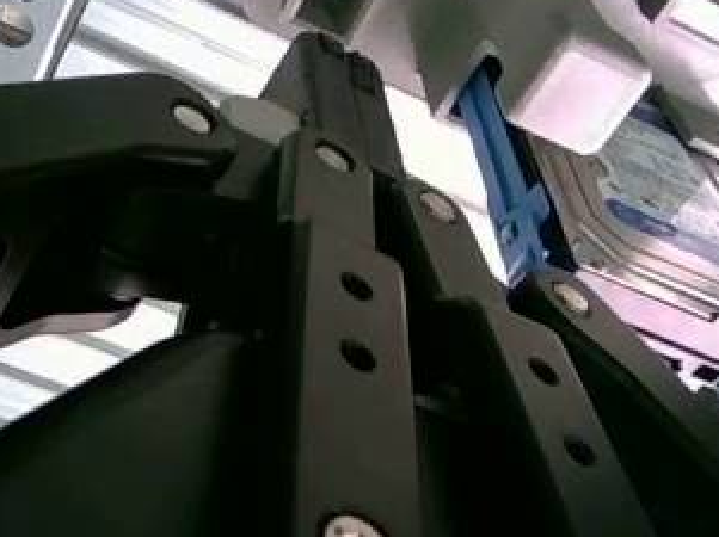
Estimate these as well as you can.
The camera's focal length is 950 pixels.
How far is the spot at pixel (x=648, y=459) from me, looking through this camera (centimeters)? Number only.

11.1

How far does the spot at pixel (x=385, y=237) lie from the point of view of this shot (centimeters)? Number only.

12.5

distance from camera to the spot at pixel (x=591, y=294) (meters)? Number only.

0.131

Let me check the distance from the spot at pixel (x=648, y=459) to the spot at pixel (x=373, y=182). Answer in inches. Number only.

1.9

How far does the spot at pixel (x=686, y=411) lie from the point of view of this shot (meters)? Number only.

0.114

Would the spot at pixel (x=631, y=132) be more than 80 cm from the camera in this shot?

No

